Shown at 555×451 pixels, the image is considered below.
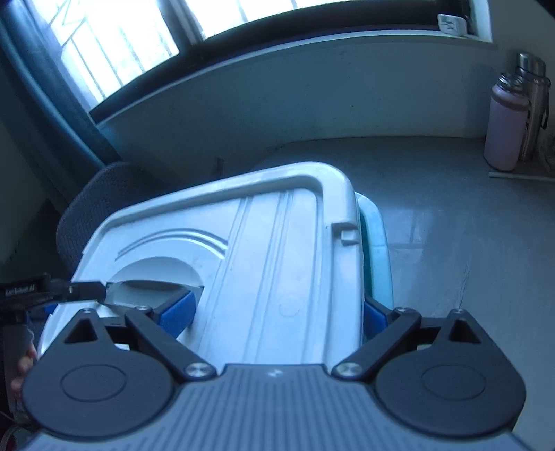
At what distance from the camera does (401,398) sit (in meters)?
0.041

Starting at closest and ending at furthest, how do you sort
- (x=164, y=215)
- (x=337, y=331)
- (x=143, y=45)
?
(x=337, y=331) → (x=164, y=215) → (x=143, y=45)

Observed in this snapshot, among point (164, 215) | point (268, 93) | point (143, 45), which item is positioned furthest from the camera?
point (143, 45)

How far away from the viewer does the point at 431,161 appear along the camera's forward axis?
430mm

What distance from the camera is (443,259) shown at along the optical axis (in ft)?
0.996

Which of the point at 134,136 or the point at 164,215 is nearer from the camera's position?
the point at 164,215

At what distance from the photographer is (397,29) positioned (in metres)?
0.360

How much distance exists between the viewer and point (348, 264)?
115 millimetres

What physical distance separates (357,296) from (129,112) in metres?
0.837

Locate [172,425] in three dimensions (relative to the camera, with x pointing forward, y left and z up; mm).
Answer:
(35, 19, -36)

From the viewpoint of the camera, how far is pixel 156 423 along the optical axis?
0.114 feet

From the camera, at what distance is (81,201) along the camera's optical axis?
0.593m

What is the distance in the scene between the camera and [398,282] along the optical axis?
1.012ft

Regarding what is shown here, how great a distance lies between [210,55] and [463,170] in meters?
0.687

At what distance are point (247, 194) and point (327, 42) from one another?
1.392 feet

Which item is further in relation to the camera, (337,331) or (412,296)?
(412,296)

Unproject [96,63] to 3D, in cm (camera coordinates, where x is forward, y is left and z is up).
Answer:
(65.9, 70.5, 65.9)

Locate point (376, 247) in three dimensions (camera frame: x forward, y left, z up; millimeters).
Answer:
(157, -63, -10)

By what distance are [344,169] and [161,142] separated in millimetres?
566

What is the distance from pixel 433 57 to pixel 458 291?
0.423 m

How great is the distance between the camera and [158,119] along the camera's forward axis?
0.652m

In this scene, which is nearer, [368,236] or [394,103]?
[368,236]

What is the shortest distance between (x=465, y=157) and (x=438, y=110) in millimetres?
114
